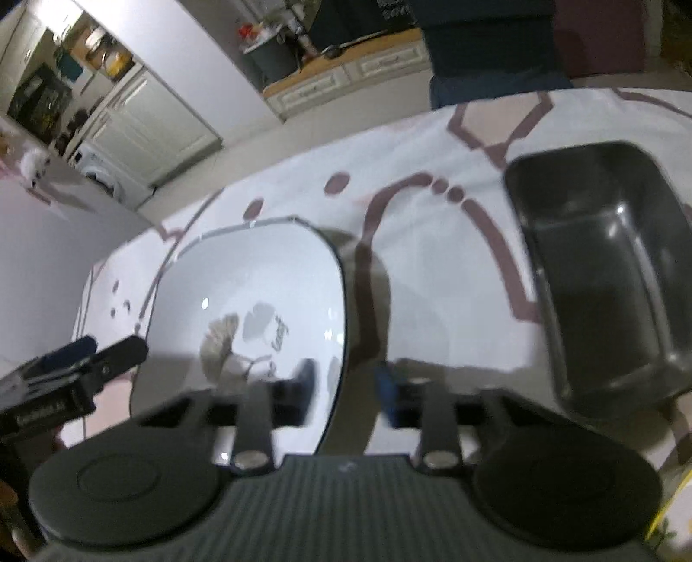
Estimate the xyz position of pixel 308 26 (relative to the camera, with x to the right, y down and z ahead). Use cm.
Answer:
(-20.7, -147.0, 130.3)

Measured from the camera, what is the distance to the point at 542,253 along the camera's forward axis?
18.3cm

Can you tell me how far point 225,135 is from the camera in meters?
1.903

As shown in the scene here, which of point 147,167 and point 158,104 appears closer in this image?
point 158,104

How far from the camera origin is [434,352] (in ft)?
0.642

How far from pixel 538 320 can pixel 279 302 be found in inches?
6.28

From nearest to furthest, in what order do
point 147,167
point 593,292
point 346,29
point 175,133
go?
point 593,292 < point 346,29 < point 175,133 < point 147,167

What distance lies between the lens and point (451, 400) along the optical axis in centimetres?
8.4

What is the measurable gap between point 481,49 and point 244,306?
37.63 inches

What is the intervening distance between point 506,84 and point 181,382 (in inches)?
37.79

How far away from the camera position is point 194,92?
1.534 m

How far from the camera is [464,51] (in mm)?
680

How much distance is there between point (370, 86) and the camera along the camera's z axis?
159.7 cm

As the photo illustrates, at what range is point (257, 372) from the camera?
0.183 meters

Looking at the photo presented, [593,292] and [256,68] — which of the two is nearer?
[593,292]

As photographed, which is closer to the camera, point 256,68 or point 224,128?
point 256,68

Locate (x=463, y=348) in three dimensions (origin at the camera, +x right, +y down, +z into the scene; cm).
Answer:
(7.3, 3.3, 18.9)

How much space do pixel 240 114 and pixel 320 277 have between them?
205.9cm

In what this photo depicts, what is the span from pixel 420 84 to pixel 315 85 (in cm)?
61.0

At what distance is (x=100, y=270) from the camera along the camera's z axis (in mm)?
495

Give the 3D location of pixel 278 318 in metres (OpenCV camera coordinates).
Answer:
(-0.040, 0.014, 0.187)

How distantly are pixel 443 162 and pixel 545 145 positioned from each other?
9.3cm

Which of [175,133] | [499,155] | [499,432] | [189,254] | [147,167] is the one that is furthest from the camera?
[147,167]
